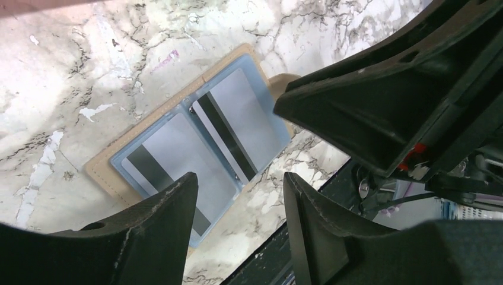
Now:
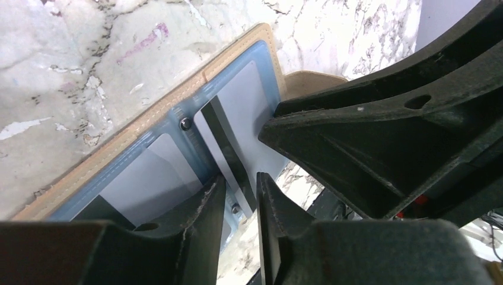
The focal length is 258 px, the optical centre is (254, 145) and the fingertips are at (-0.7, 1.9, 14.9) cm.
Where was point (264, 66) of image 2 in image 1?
[250, 71]
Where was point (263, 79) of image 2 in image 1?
[250, 81]
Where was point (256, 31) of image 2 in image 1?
[240, 48]
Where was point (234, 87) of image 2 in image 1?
[225, 87]
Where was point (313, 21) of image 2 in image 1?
[291, 37]
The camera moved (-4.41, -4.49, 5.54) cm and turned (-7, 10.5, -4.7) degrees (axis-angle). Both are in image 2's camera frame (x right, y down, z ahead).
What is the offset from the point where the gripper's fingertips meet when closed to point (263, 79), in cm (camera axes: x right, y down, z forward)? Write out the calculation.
Match in image 1: (250, 81)
Lens distortion: small
Corrected for the turn = (250, 81) rotated by (7, -10.5, 4.7) degrees = (208, 43)
Disparity in x = 208 - 263 = -55 px
Pixels from centre = 208 - 254 = -46 px
Depth = (focal length · move right - pixels from centre · move ahead) / disparity = (258 · (-4.41) - (-46) · 5.54) / (-55) = (-1137.78 - (-254.84)) / (-55) = -882.94 / (-55) = 16.1 cm
Right of the camera = (x - centre x) · depth / focal length = (263 - 254) · 16.1 / 258 = 0.6 cm
Down from the camera = (y - centre y) · depth / focal length = (79 - 145) · 16.1 / 258 = -4.1 cm
From the fingertips = (right, down, depth) - fingertips = (0.6, -4.1, 16.1) - (-0.7, 1.9, 14.9) = (1.3, -6.0, 1.2) cm
If I closed now, would that point be between the fingertips? no
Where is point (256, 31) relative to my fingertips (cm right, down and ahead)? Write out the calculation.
Match in image 1: (240, 48)
Lens distortion: small
Corrected for the turn = (240, 48) rotated by (7, -10.5, 4.7) degrees = (199, 4)
Disparity in x = 199 - 256 = -57 px
Pixels from centre = 199 - 254 = -55 px
Depth = (focal length · move right - pixels from centre · move ahead) / disparity = (258 · (-4.41) - (-55) · 5.54) / (-57) = (-1137.78 - (-304.7)) / (-57) = -833.08 / (-57) = 14.6 cm
Right of the camera = (x - centre x) · depth / focal length = (256 - 254) · 14.6 / 258 = 0.1 cm
Down from the camera = (y - centre y) · depth / focal length = (31 - 145) · 14.6 / 258 = -6.5 cm
From the fingertips = (right, down, depth) - fingertips = (0.1, -6.5, 14.6) - (-0.7, 1.9, 14.9) = (0.8, -8.4, -0.3) cm
If I closed now, would that point be between the fingertips? no
